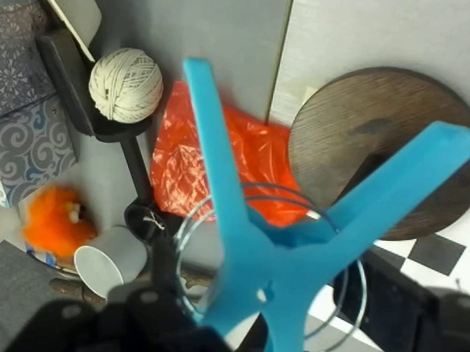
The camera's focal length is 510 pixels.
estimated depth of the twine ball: 21.0 inches
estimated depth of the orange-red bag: 21.2 inches
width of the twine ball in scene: 3.1 inches
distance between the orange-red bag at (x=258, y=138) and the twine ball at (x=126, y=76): 6.1 inches
